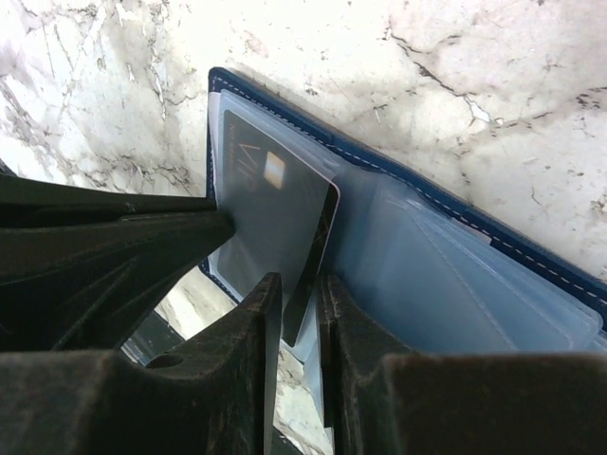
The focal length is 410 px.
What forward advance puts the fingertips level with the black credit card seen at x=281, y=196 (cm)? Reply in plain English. Only counting the approach direction, the black credit card seen at x=281, y=196 is forward of the fingertip plane by 2.3cm.
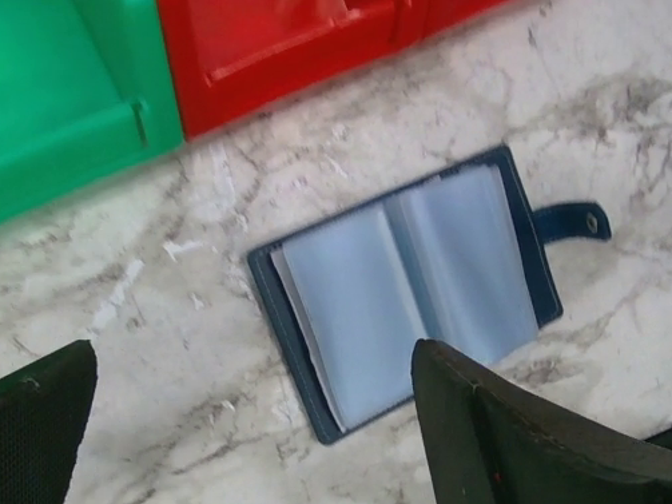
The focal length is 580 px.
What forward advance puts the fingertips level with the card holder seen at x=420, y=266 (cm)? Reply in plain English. Only counting the approach direction, the card holder seen at x=420, y=266 is forward of the fingertip plane by 10.8cm.
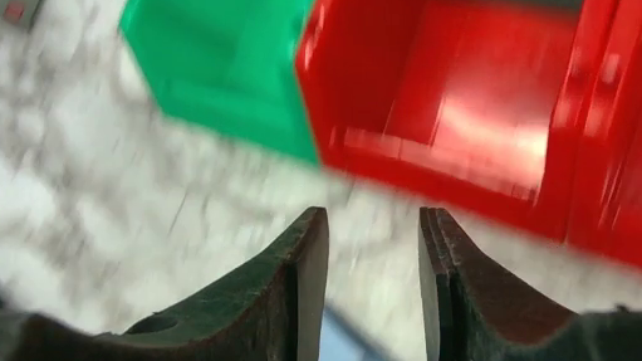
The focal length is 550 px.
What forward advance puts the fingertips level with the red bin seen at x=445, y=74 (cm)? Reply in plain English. Only counting the approach direction, the red bin seen at x=445, y=74 is forward of the fingertip plane by 12.9cm.
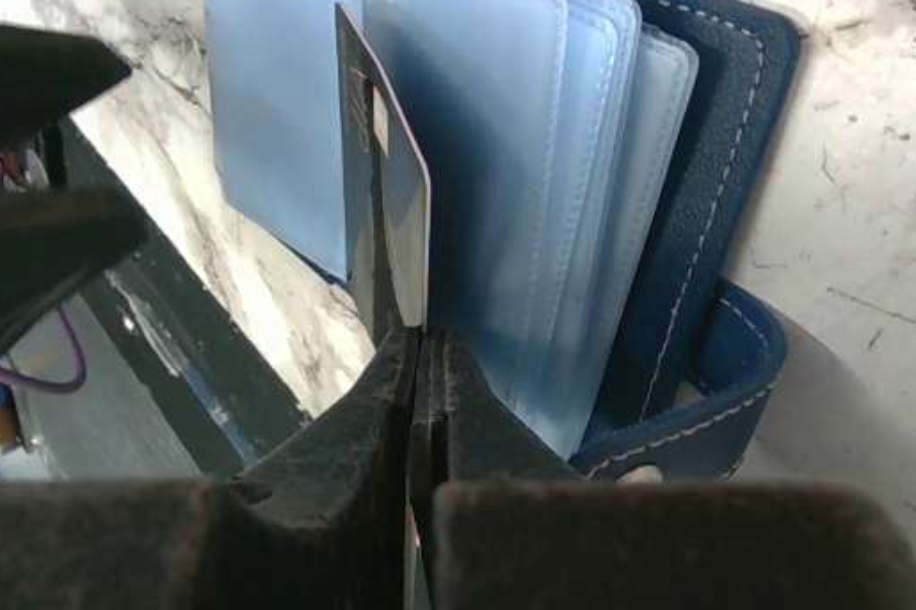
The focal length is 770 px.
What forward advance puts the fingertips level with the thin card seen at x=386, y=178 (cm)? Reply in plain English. Only counting the approach direction, the thin card seen at x=386, y=178 is forward of the fingertip plane by 2.3cm.
